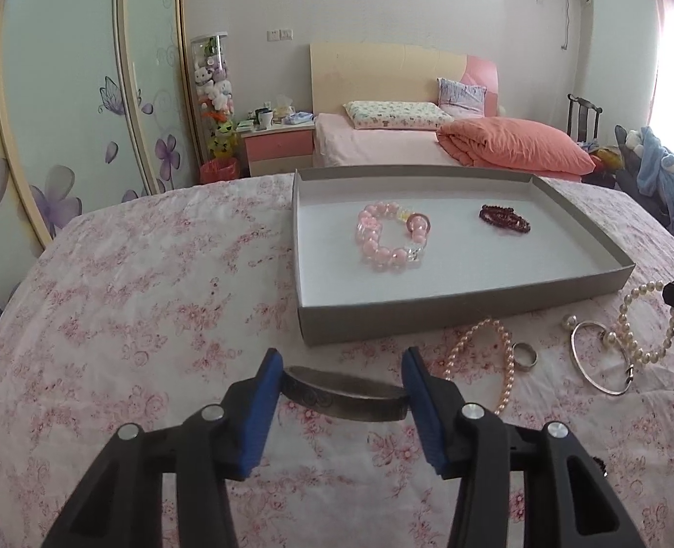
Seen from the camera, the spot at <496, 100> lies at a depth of 188.9 centimetres.
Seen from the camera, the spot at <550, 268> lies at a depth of 23.3 centimetres.
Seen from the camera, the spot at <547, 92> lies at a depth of 191.4 centimetres.
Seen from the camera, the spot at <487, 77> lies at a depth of 178.1 centimetres.
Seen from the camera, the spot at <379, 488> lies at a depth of 11.6 centimetres.
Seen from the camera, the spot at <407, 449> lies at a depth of 13.1 centimetres.
